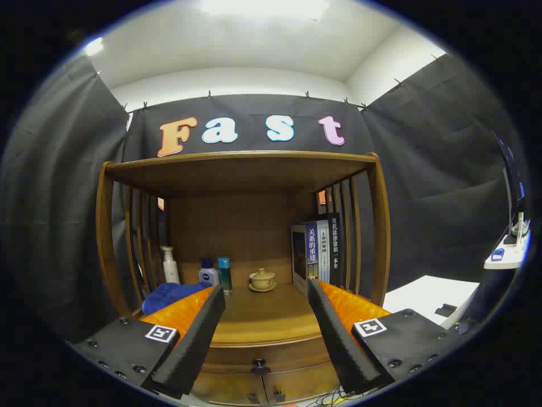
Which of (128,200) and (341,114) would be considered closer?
(128,200)

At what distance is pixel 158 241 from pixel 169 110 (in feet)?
4.23

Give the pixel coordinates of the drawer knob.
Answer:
[259,366]

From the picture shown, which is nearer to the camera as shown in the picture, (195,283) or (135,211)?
(135,211)

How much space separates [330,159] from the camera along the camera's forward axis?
0.34m

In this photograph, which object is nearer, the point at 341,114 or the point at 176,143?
the point at 176,143

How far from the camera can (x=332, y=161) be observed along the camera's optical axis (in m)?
0.35

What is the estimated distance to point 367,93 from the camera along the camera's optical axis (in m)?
1.42

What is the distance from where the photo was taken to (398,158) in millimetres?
1118

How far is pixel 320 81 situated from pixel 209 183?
6.887 ft

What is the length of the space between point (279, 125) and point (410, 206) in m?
1.16

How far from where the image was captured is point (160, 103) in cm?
115.4

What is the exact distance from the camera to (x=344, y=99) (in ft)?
5.28

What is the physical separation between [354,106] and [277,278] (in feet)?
6.21

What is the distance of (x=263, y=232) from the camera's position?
2.112ft

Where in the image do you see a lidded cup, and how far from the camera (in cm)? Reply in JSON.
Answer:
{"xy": [262, 279], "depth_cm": 52.0}

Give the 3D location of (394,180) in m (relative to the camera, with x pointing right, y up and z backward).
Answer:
(0.923, 0.205, -1.146)

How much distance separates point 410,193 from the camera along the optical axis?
1.03 metres

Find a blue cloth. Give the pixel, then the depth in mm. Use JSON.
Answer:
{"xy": [169, 295], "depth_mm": 355}

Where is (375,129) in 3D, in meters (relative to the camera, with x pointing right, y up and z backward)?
(0.922, 0.760, -1.321)
